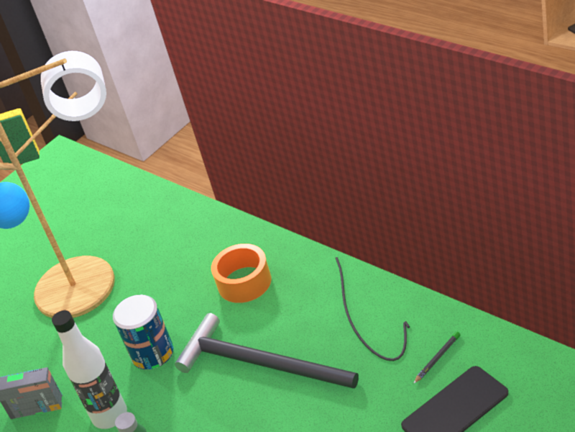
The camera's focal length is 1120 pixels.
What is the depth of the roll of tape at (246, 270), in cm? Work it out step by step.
Actual size: about 9.3 cm
Endpoints: (215, 282), (267, 264)
Size in pixels = sqrt((267 - 215)^2 + (282 - 264)^2) = 55 px
Distance = focal length * actual size / size in pixels = 1120 * 9.3 / 55 = 189.4 cm
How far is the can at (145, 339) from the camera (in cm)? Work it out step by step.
Actual size: about 12.6 cm
Endpoints: (128, 297), (157, 367)
Size in pixels = sqrt((157 - 128)^2 + (367 - 297)^2) = 76 px
Distance = focal length * actual size / size in pixels = 1120 * 12.6 / 76 = 185.7 cm
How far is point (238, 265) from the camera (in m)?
1.986
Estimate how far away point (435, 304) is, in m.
1.834
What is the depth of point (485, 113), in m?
2.040
